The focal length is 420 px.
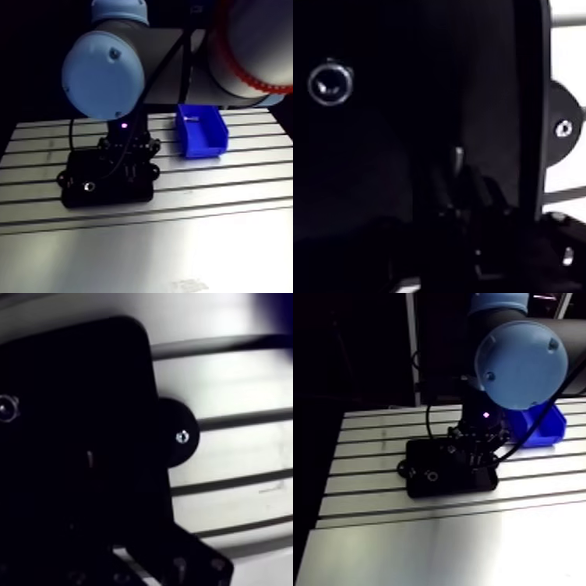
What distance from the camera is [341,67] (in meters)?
0.155

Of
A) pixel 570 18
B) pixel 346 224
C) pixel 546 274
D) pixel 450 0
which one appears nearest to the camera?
pixel 546 274

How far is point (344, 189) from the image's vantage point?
0.194 meters

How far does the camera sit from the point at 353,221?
204mm

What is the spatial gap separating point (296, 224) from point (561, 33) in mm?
160

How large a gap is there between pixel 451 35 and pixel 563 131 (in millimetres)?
71

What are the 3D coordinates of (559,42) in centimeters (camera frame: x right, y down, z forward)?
(5.6, -4.7, 17.9)

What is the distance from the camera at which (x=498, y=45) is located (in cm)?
16.9

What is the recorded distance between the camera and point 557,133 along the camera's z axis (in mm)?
191

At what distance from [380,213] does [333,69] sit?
8.1cm

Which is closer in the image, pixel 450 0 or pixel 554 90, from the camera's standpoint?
pixel 450 0

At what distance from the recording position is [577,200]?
0.754 ft

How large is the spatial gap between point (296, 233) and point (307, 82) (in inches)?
3.49

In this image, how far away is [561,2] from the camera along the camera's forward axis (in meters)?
0.169

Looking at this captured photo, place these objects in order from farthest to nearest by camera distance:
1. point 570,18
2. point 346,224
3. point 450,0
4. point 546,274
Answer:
point 346,224, point 570,18, point 450,0, point 546,274

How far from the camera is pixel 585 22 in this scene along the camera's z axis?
179mm

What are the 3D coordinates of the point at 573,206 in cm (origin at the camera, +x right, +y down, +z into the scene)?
(7.9, 3.4, 23.1)

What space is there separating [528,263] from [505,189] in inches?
3.89

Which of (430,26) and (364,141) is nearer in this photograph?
(430,26)

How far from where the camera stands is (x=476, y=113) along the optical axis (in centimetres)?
18.2

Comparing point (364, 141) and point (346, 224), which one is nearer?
point (364, 141)

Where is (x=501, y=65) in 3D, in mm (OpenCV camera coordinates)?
(27, -34, 173)

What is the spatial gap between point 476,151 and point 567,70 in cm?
5.8
